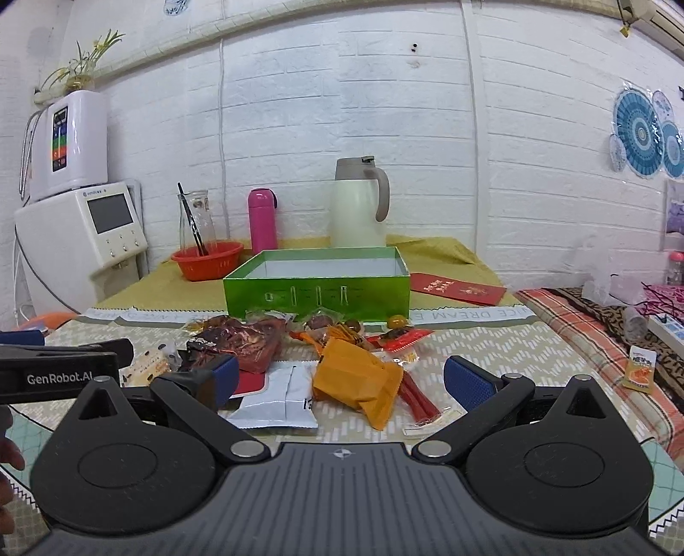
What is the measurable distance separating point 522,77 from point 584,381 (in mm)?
934

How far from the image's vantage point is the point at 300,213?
813 millimetres

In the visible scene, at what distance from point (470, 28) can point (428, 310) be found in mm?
773

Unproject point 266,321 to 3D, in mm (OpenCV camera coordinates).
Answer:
(-99, 56, 394)

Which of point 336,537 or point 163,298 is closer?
point 336,537

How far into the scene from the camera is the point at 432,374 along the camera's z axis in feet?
1.092

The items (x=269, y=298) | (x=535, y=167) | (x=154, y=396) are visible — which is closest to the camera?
(x=154, y=396)

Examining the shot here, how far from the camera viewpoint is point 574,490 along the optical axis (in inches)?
1.37

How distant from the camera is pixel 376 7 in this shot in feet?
2.059

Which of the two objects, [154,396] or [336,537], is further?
[154,396]

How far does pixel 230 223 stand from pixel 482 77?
79.6 centimetres

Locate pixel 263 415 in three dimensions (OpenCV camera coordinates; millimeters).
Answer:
(-70, 120, 252)

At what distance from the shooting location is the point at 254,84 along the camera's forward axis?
2.337 ft

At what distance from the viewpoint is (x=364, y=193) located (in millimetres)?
676

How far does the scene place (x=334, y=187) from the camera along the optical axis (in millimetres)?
709

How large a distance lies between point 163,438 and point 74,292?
3.061ft

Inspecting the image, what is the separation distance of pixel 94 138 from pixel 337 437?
951 millimetres

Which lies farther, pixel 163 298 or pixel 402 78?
pixel 402 78

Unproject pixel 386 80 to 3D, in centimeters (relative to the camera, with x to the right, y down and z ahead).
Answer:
(10.7, -50.2, 69.8)

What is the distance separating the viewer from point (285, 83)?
0.710m

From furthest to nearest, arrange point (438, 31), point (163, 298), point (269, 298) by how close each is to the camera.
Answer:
point (438, 31)
point (163, 298)
point (269, 298)

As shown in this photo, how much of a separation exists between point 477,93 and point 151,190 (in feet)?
3.153

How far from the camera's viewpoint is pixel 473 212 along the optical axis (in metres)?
0.788
